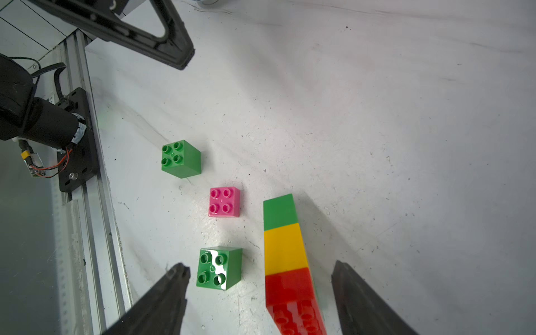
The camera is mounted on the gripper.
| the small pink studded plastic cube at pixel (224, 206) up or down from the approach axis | Down. |
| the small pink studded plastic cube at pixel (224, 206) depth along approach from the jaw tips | 4.2 inches. |
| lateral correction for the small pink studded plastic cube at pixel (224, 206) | Left. |
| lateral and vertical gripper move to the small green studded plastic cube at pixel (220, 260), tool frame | Left 1.6 inches, down 2.6 inches. |
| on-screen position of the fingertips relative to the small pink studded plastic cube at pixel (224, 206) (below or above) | Below. |
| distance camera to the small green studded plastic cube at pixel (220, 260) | 7.1 inches. |
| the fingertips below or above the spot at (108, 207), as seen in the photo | Below. |
